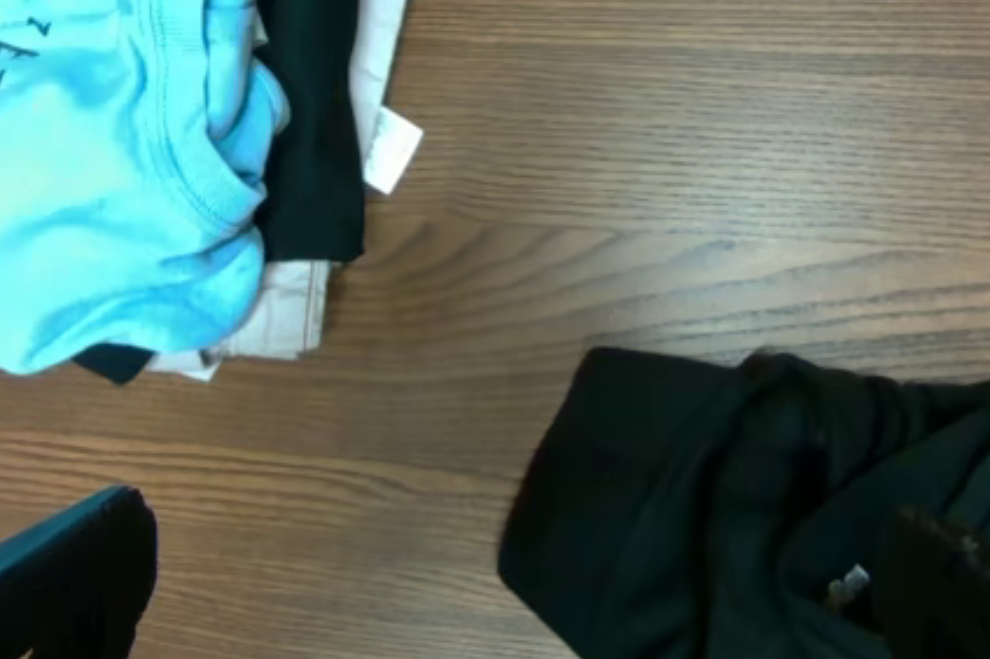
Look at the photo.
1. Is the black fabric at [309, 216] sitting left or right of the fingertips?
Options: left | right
left
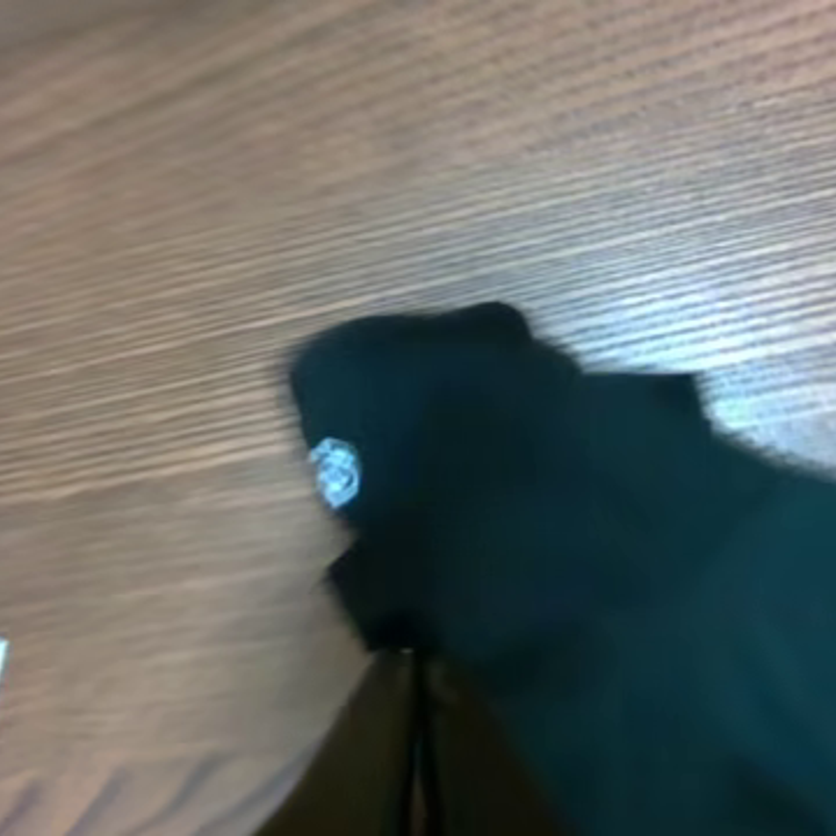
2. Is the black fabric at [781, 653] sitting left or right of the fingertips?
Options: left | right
right
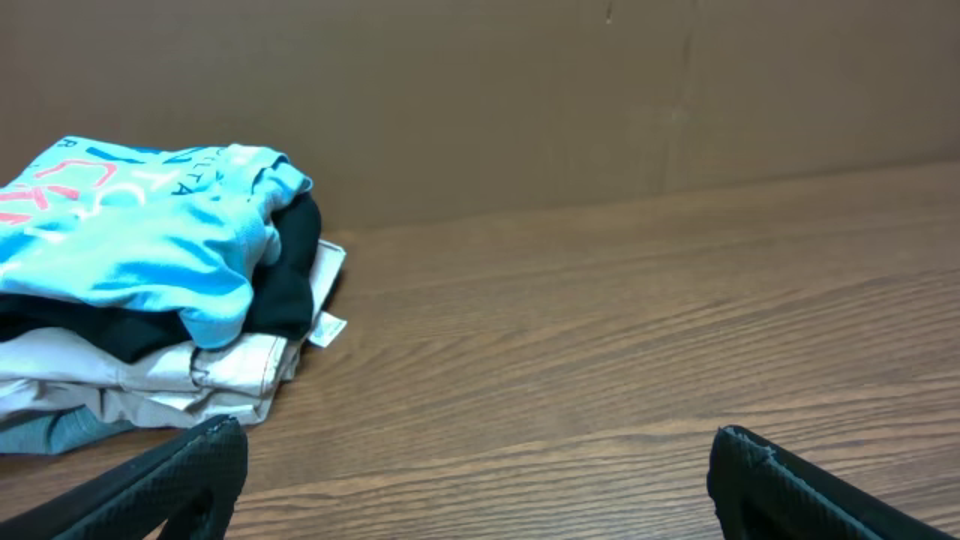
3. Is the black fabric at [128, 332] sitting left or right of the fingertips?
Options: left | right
left
